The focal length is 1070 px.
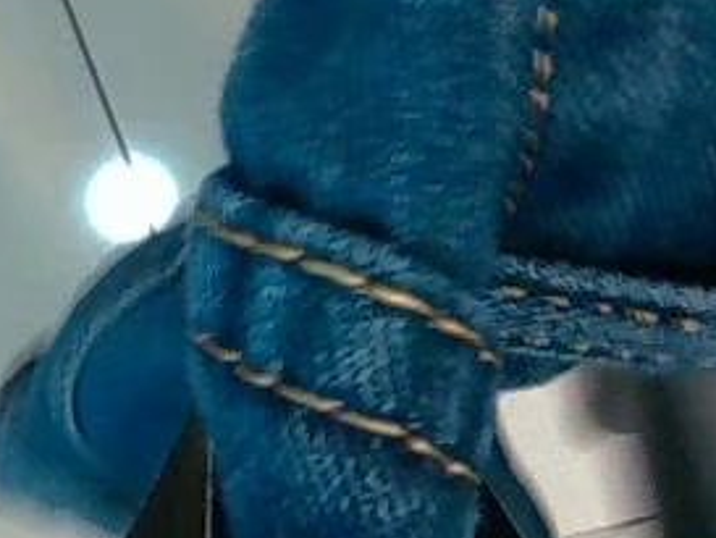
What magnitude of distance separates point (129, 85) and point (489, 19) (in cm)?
59.1

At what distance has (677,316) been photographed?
92 mm

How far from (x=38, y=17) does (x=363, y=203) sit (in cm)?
60.9

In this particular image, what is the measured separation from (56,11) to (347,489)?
61.3 cm

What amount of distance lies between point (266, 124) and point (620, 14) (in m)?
0.027

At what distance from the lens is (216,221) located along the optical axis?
2.91 inches

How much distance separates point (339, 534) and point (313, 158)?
2.5 cm

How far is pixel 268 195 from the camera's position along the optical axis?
3.00 inches

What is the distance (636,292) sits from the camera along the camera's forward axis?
0.089 meters

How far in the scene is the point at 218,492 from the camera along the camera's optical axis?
0.243ft

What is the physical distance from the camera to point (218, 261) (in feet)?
0.239

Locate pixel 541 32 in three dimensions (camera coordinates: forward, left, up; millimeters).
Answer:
(77, -13, 17)

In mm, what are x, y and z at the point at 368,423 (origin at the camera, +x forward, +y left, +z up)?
(69, 0, -10)

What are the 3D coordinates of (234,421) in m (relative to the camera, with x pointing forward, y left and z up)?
(0.071, 0.008, -0.010)

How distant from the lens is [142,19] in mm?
628

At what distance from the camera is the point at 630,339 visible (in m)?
0.091

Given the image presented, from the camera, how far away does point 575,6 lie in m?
0.078
